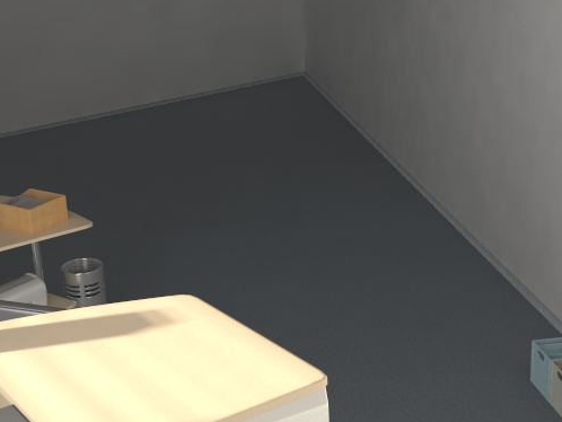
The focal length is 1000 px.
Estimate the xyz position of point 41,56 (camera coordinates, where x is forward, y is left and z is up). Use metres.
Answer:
(8.91, 2.17, 1.40)

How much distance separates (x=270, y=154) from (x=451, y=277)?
2.73m

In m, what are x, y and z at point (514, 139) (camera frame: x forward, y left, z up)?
(5.30, -1.19, 0.37)

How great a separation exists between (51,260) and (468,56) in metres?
2.73

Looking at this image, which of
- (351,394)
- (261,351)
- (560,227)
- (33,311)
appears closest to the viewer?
(261,351)

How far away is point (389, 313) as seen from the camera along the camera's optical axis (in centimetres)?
515

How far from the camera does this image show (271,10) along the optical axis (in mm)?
10327

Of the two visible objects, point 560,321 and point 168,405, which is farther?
point 560,321

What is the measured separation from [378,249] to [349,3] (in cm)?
324

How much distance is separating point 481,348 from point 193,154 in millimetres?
3831

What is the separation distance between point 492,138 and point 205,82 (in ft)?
16.2

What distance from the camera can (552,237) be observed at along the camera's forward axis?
495cm

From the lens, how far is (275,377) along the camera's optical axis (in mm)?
1539

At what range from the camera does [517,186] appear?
17.5 feet

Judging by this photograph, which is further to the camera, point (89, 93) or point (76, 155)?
point (89, 93)

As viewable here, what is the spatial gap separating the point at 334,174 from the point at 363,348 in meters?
2.75

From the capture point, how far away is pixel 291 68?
10.7 m

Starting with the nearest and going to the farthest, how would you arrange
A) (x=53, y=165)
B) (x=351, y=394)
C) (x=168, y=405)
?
(x=168, y=405)
(x=351, y=394)
(x=53, y=165)

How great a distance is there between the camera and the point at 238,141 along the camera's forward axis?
27.4ft

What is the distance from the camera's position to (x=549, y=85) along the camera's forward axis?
4.83m

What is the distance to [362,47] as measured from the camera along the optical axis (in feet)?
27.0

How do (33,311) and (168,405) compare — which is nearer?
(168,405)

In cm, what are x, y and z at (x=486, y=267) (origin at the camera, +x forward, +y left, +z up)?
(566, -113, -31)
